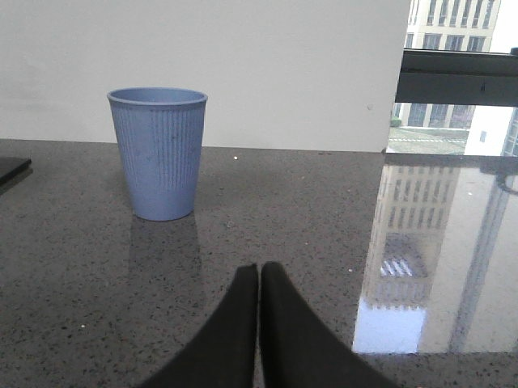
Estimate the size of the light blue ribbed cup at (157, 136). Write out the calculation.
Actual size ≈ 12.3 cm
Opposite edges: (157, 88), (157, 220)
Apparent size = 220 − 88 = 132 px
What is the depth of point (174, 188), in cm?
34.0
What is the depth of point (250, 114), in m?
0.578
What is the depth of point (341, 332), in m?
0.235
